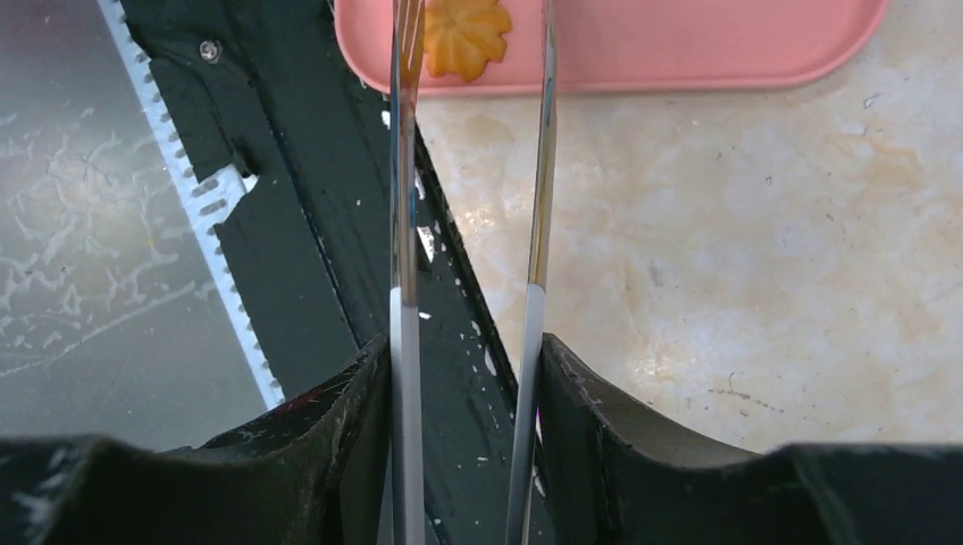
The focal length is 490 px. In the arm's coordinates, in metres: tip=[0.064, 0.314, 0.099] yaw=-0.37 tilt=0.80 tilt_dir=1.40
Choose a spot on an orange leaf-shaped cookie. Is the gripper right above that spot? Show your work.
Orange leaf-shaped cookie: pixel (466, 23)
Going straight down, the gripper lands at: (508, 302)
Gap right in the image ~ -0.018 m
Gap up in the image ~ 0.124 m
Image right, in the arm's axes = (cos(yaw), sin(yaw)) = (cos(-0.37), sin(-0.37)) = (0.932, -0.362)
Image up, in the arm's axes = (-sin(yaw), cos(yaw)) = (0.362, 0.932)
Move = gap right * image right + gap up * image up = -0.018 * (0.932, -0.362) + 0.124 * (0.362, 0.932) = (0.028, 0.122) m
New position = tip + move = (0.064, 0.314) + (0.028, 0.122) = (0.092, 0.436) m
Distance to move = sqrt(0.028**2 + 0.122**2) = 0.125 m
Lined up (within 0.02 m)? 0.125 >= 0.02, so no
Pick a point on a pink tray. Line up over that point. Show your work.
Pink tray: pixel (636, 44)
Going straight down, the gripper lands at: (508, 302)
Gap right in the image ~ 0.055 m
Gap up in the image ~ 0.113 m
Image right, in the arm's axes = (cos(yaw), sin(yaw)) = (cos(-0.37), sin(-0.37)) = (0.932, -0.362)
Image up, in the arm's axes = (-sin(yaw), cos(yaw)) = (0.362, 0.932)
Move = gap right * image right + gap up * image up = 0.055 * (0.932, -0.362) + 0.113 * (0.362, 0.932) = (0.092, 0.085) m
New position = tip + move = (0.064, 0.314) + (0.092, 0.085) = (0.156, 0.399) m
Distance to move = sqrt(0.092**2 + 0.085**2) = 0.125 m
Lined up before the move (within 0.02 m)? 0.125 >= 0.02, so no
